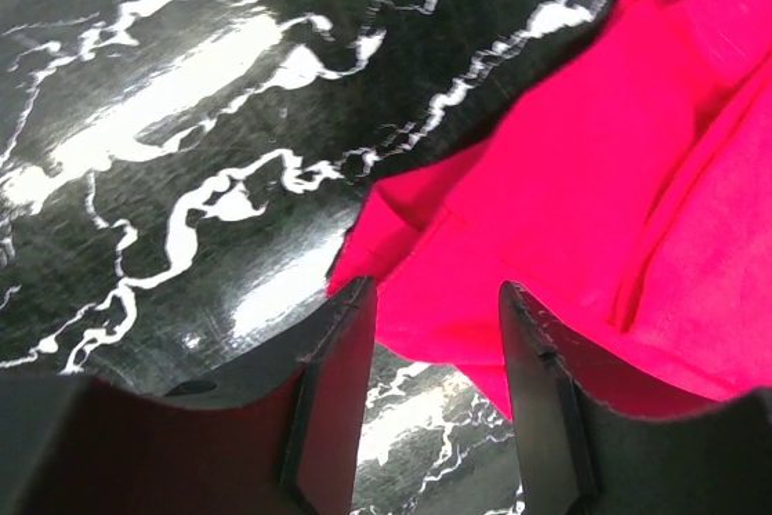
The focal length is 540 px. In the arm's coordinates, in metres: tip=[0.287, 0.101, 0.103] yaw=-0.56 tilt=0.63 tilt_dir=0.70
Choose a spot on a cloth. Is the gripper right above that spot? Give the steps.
Cloth: at (680, 192)
Going straight down, the gripper lands at: (399, 224)
Error right in the image ≈ 0.135 m
Error up in the image ≈ 0.008 m
Image right, in the arm's axes = (cos(yaw), sin(yaw)) = (cos(-0.56), sin(-0.56)) = (0.847, -0.531)
Image up, in the arm's axes = (-sin(yaw), cos(yaw)) = (0.531, 0.847)
Move = error right × image right + error up × image up = 0.135 × (0.847, -0.531) + 0.008 × (0.531, 0.847) = (0.119, -0.065) m
Goal = tip + move = (0.287, 0.101) + (0.119, -0.065) = (0.406, 0.036) m
Length of the move = √(0.119² + (-0.065)²) = 0.136 m
Lined up (within 0.02 m)? 0.136 ≥ 0.02, so no
